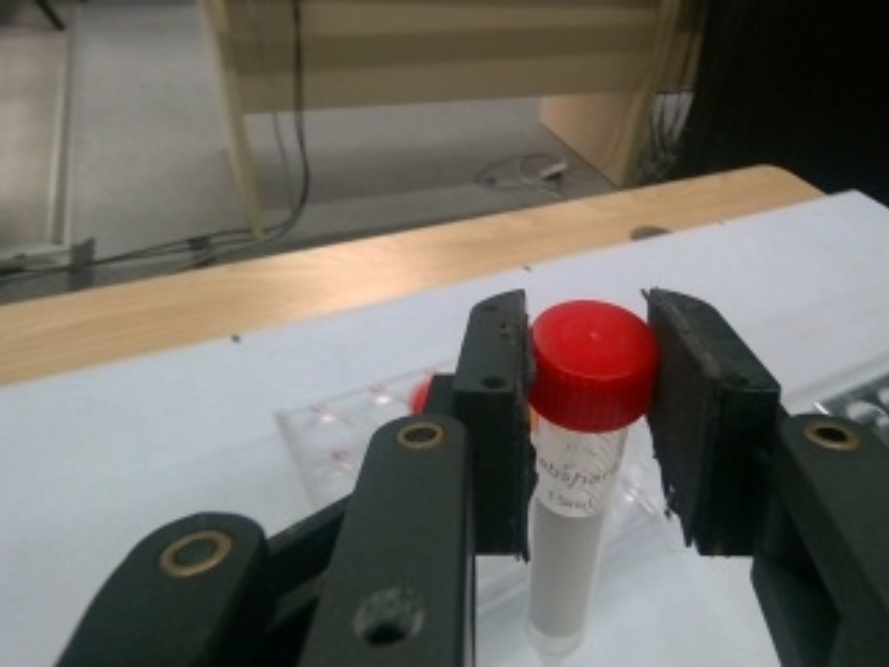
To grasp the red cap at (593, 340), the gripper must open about 1.9 cm.
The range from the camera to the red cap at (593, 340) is 10.5 cm.
